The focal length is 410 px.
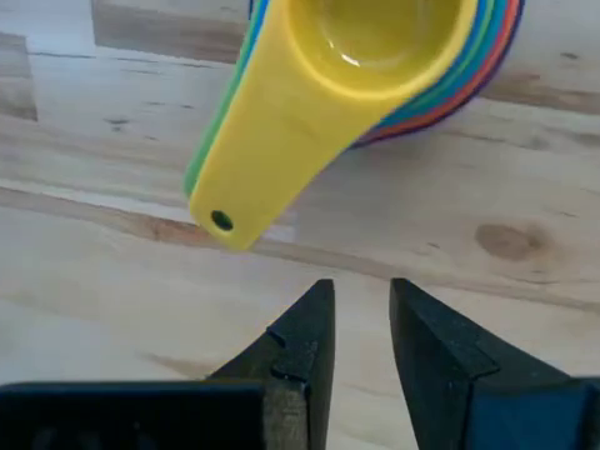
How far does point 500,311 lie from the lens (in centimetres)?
20.9

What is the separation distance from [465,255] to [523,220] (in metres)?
0.03

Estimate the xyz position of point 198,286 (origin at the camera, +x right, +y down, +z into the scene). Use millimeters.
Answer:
(-61, 38, 251)

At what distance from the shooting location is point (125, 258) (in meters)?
0.26

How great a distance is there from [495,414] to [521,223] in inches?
6.41

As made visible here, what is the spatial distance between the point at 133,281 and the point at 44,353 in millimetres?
110

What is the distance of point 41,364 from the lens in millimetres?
312

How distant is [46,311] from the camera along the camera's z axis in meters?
0.29

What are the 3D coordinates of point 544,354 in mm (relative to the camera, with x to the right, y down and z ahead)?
(133, 71, 211)

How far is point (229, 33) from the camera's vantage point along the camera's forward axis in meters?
0.19

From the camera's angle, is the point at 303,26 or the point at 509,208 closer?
the point at 303,26

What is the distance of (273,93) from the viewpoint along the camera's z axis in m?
0.12

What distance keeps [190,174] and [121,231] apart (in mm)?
113

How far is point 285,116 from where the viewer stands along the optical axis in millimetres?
127

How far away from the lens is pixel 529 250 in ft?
0.64

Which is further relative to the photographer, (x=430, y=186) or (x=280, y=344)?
(x=430, y=186)

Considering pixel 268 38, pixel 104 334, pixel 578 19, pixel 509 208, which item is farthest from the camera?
pixel 104 334

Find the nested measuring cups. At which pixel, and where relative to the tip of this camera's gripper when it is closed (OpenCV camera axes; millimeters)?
(351, 75), offset (-2, -64, 13)
